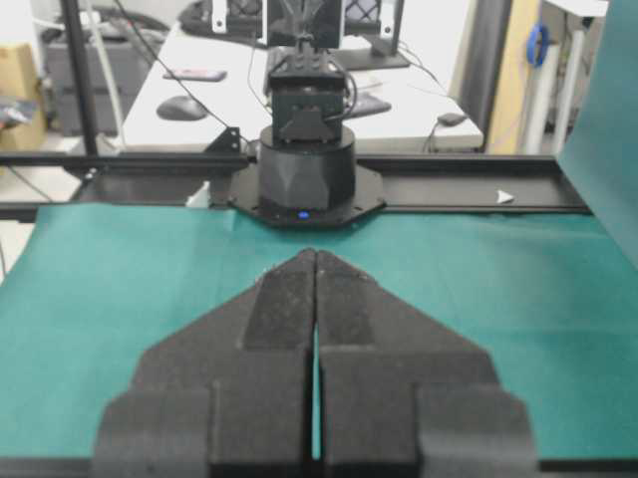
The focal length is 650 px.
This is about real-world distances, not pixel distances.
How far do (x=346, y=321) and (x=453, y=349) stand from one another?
1.9 centimetres

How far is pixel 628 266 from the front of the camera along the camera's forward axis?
2.400 feet

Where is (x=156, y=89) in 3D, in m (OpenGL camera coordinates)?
(-0.314, 0.315, -1.282)

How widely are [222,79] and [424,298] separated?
0.848m

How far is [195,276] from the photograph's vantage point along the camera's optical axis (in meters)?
0.687

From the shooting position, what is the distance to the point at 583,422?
0.519m

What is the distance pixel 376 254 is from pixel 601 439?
12.48 inches

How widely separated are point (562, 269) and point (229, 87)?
2.650 feet

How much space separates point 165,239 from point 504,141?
4.831 feet

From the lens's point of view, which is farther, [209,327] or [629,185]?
[629,185]

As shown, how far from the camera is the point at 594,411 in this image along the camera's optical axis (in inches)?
20.83

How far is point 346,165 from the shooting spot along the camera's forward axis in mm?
782

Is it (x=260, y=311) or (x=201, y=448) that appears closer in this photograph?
(x=201, y=448)

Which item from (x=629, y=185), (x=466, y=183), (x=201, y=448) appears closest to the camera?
(x=201, y=448)

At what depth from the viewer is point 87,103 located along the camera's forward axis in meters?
0.932

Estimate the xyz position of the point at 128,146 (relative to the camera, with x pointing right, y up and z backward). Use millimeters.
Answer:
(-296, 161, -1027)

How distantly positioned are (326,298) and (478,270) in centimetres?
62.1

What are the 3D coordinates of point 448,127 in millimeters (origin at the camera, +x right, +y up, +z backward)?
(232, 210, -1131)

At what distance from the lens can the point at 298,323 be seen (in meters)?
0.111

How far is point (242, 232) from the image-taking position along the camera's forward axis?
77.2 centimetres

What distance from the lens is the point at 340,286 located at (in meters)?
0.124

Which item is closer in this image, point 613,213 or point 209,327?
point 209,327

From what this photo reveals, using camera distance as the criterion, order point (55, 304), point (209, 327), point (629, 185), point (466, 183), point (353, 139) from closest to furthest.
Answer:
point (209, 327) < point (55, 304) < point (629, 185) < point (353, 139) < point (466, 183)
